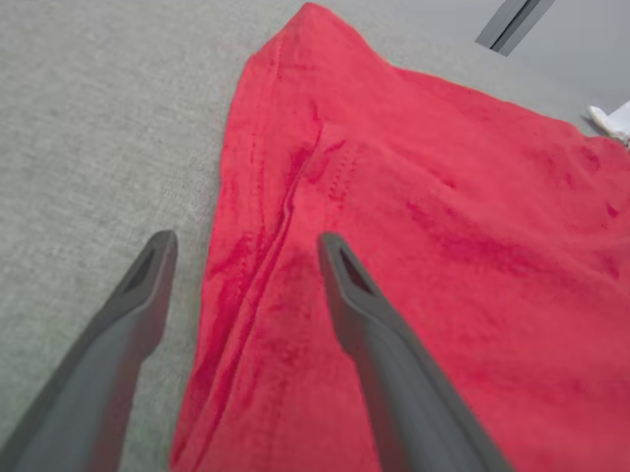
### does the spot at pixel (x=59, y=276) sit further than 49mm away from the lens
yes

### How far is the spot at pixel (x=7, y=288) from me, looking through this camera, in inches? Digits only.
3.7

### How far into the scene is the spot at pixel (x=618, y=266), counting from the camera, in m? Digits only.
0.191

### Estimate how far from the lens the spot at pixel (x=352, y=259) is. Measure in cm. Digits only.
9.6

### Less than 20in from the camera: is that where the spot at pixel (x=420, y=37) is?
yes

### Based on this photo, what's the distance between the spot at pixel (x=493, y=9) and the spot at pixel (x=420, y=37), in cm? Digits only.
41.6

